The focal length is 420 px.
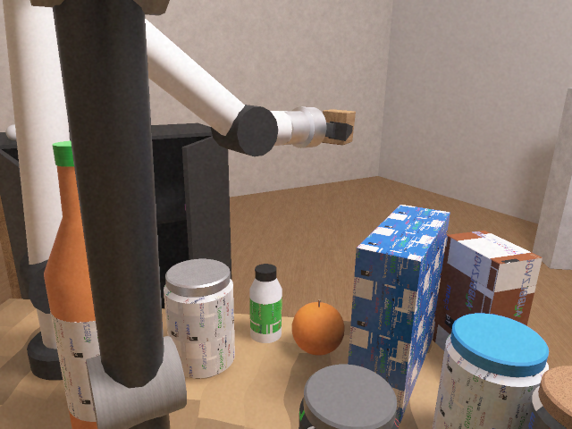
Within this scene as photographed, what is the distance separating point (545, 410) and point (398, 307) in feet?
0.474

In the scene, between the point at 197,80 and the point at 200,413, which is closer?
the point at 200,413

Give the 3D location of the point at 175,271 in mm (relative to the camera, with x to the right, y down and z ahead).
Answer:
(-134, 69, 516)

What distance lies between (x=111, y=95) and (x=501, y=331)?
0.379 metres

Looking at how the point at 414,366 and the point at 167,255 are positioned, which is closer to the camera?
the point at 414,366

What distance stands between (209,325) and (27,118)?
297 millimetres

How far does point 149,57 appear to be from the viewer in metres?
0.485

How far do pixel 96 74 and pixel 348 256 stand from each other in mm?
2592

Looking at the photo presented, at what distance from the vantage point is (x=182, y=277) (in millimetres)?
501

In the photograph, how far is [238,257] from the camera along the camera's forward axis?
106.13 inches

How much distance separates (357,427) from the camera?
295mm

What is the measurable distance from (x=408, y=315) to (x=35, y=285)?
405mm

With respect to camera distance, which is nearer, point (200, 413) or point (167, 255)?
point (200, 413)

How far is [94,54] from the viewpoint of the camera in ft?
0.688

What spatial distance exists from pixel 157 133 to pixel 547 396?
1381 millimetres

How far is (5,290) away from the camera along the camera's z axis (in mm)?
2253

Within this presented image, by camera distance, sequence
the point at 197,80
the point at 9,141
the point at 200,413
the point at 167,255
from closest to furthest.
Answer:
the point at 200,413
the point at 197,80
the point at 9,141
the point at 167,255

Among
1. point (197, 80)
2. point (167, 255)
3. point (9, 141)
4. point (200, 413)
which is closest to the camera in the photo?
point (200, 413)

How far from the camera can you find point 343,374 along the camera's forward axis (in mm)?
346

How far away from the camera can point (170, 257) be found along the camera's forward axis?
1885mm

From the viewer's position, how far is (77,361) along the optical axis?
386 millimetres

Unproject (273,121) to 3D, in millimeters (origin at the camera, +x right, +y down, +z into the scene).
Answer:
(-18, -128, 582)

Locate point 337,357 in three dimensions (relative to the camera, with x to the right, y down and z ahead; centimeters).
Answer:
(6.9, 19.2, 56.7)
